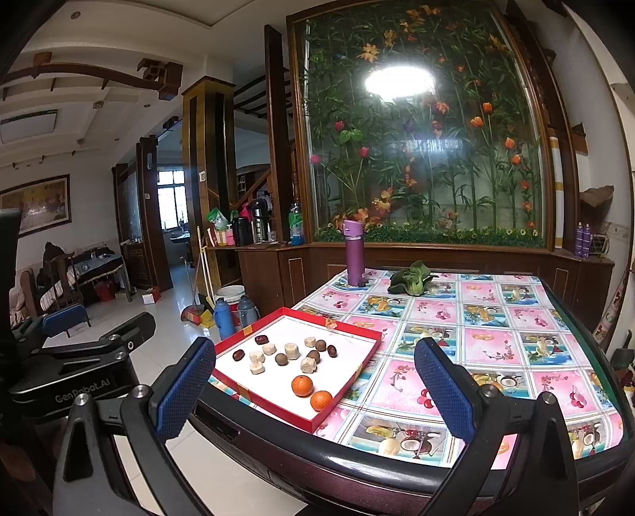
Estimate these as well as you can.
Find the depth of the tray at x=345, y=383.
a) 0.3 meters
b) 0.5 meters
a
How far is point x=472, y=140 from where the picture was taken?
a) 2.1 meters
b) 3.8 meters
c) 1.2 meters
c
Depth reading at point x=480, y=135?
a) 2.0 meters
b) 1.1 meters
b
Please tell me the depth of point x=139, y=127 as seen from the camera.
a) 4.6 meters
b) 2.6 meters
b
I want to know how far the tray at x=345, y=383 is from point x=480, y=135.
a) 1.0 meters
b) 1.7 meters
b
So is point x=441, y=215 further from the camera than 0.84 meters, would you say?
a) No
b) Yes
b
